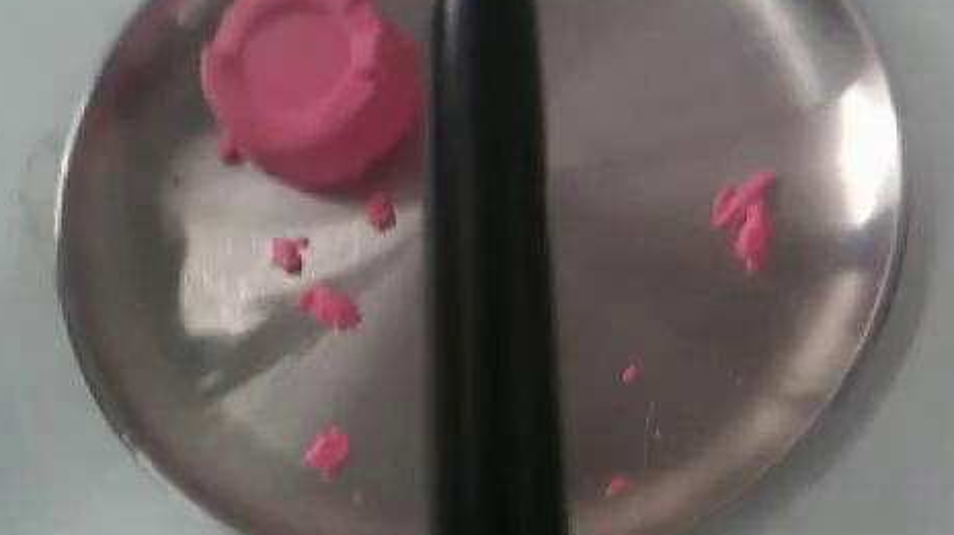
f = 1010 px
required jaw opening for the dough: 73 millimetres
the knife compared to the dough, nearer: The knife
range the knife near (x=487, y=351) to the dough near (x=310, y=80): 236 millimetres
